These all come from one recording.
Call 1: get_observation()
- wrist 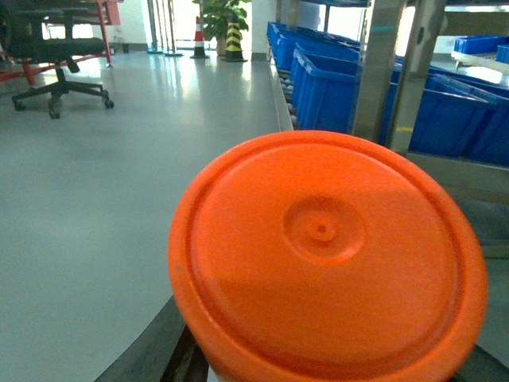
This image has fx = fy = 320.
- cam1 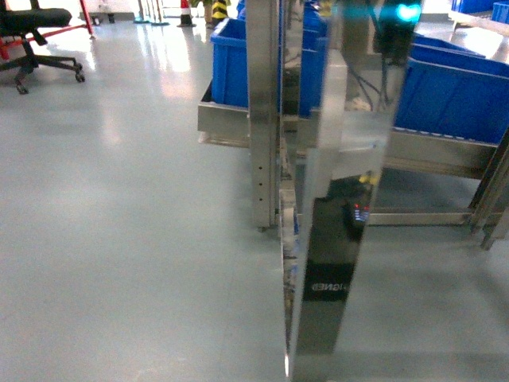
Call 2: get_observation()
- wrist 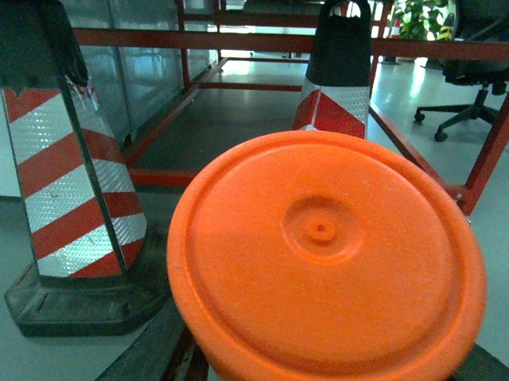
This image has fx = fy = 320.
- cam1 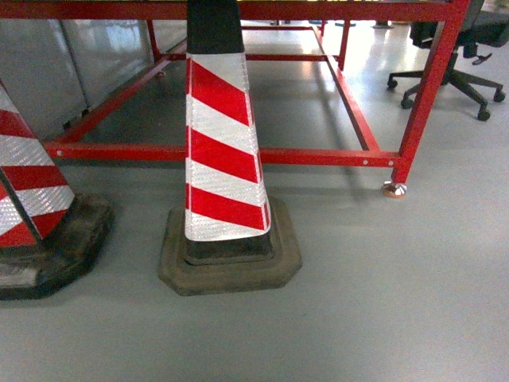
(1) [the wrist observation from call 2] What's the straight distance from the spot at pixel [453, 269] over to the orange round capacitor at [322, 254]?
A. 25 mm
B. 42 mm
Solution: A
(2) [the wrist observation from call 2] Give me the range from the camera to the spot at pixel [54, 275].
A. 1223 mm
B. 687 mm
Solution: B
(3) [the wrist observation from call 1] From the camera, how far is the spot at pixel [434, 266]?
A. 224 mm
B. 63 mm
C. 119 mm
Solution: B
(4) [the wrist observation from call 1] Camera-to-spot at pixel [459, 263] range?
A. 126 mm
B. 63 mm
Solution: B
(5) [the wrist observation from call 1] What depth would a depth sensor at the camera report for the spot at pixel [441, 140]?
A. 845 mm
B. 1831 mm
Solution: A
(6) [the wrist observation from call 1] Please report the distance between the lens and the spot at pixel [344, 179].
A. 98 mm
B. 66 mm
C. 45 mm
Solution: B
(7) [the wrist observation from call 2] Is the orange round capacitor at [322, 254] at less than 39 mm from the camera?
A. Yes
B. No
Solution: B
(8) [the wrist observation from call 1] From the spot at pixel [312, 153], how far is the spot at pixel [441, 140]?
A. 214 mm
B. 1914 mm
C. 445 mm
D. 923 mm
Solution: D
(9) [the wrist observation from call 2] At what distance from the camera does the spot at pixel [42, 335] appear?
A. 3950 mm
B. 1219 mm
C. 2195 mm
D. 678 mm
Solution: D
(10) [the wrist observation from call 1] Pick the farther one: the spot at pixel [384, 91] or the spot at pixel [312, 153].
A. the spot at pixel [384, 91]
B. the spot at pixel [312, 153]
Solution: A
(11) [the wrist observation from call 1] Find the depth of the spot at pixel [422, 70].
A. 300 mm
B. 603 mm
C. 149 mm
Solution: B
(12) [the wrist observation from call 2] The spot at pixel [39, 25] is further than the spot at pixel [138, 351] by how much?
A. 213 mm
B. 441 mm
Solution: B
